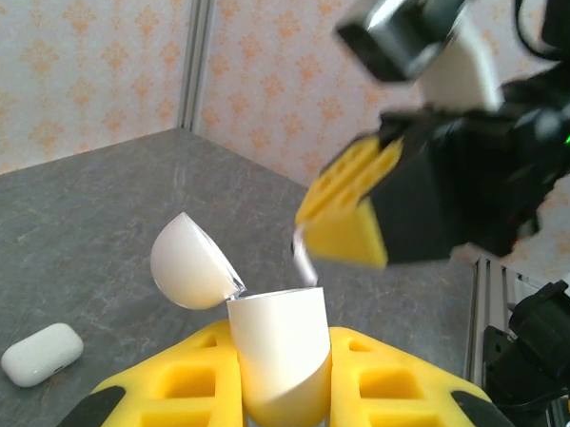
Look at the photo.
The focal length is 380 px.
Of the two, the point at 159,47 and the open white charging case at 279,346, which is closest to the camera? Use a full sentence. Weighing the point at 159,47 against the open white charging case at 279,346 for camera distance, the nearer is the open white charging case at 279,346.
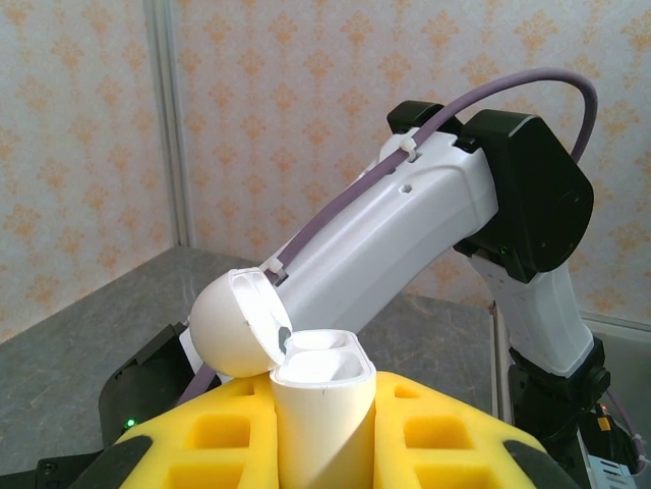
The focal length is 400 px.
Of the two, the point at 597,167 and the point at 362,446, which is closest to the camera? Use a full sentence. Weighing the point at 597,167 against the point at 362,446 for camera distance, the nearer is the point at 362,446.
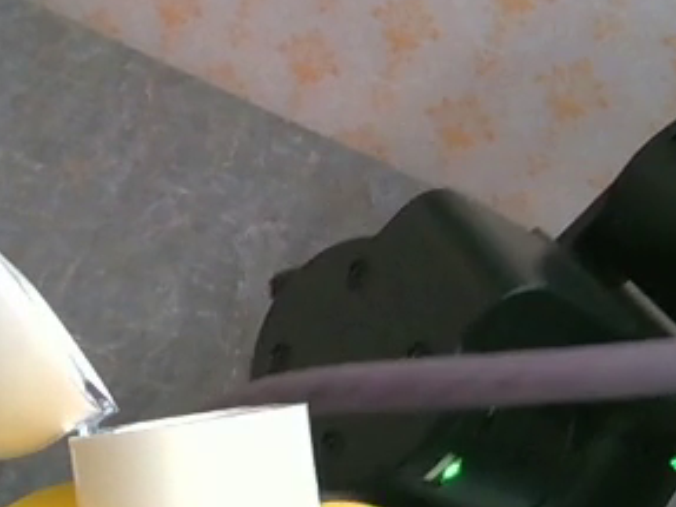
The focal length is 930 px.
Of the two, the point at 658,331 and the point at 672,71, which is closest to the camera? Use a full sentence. Weighing the point at 658,331 against the point at 672,71 for camera distance, the nearer is the point at 658,331.
